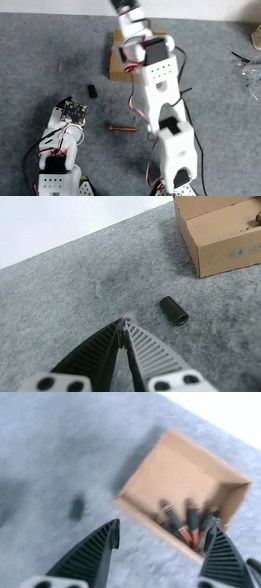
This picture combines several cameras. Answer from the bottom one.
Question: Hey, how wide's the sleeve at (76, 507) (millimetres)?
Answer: 21 mm

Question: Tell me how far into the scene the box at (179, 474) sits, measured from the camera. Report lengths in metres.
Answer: 0.326 m

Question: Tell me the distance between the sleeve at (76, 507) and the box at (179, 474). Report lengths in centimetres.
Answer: 18.4 cm

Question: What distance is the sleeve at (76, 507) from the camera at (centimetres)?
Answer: 29.4 cm

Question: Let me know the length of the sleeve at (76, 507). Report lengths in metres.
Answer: 0.043 m

